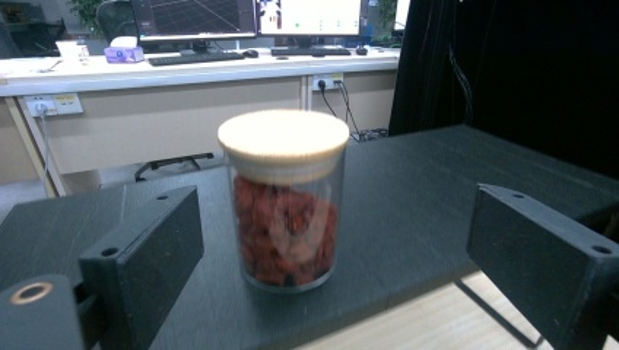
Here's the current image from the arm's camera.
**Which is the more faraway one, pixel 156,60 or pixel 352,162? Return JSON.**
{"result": "pixel 156,60"}

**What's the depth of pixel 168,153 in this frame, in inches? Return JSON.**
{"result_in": 61.9}

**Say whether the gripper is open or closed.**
It is open

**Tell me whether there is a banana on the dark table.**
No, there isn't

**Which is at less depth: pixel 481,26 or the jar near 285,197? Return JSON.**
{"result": "jar near 285,197"}

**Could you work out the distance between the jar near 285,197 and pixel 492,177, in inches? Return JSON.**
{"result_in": 9.9}

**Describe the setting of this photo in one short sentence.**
It is an office with desks and computer monitors, seen from over a dark tabletop.

